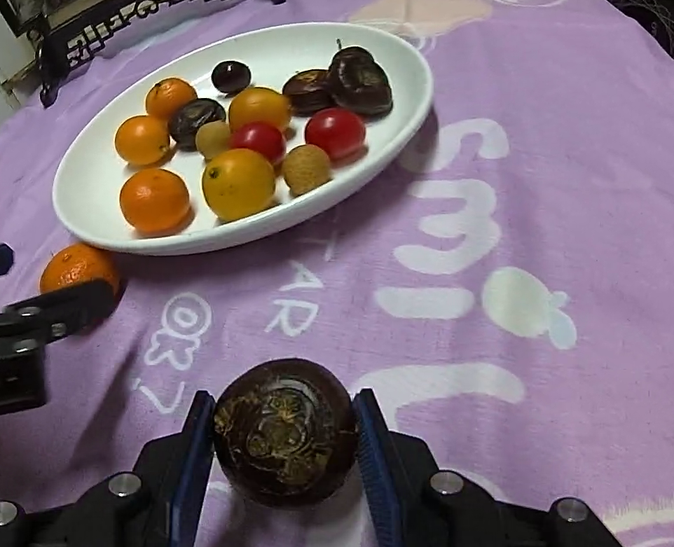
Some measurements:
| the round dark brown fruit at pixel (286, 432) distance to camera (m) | 0.10 |
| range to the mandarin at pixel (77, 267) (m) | 0.19 |
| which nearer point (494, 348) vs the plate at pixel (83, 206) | point (494, 348) |
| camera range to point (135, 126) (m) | 0.26 |
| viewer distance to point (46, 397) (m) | 0.10 |
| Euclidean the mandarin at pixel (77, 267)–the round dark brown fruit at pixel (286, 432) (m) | 0.15 |
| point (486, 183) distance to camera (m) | 0.21 |
